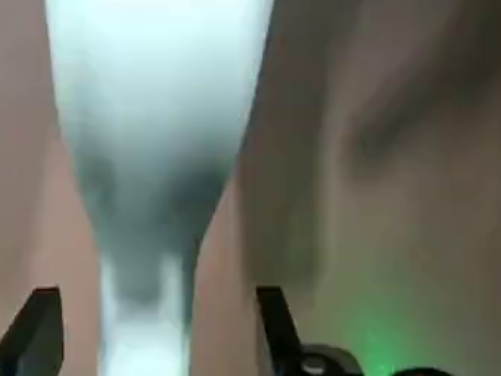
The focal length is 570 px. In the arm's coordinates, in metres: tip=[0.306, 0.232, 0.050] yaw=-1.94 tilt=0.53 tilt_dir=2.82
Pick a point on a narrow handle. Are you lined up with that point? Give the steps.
Narrow handle: at (143, 341)
Going straight down, the gripper lands at: (162, 308)
Offset right in the picture ≈ -0.004 m
Offset up in the picture ≈ 0.010 m (as if seen from straight overhead; perspective puts the point's pixel below the landing spot)
Picture right, in the arm's axes = (cos(yaw), sin(yaw)) = (cos(-1.94), sin(-1.94)) = (-0.361, -0.933)
Picture up, in the arm's axes = (-sin(yaw), cos(yaw)) = (0.933, -0.361)
Move = offset right × picture right + offset up × picture up = -0.004 × (-0.361, -0.933) + 0.010 × (0.933, -0.361) = (0.011, 0.000) m
Goal = tip + move = (0.306, 0.232) + (0.011, 0.000) = (0.317, 0.232) m
Length of the move = √(0.011² + 0.000²) = 0.011 m
Lined up (within 0.02 m)? 0.011 < 0.02, so yes
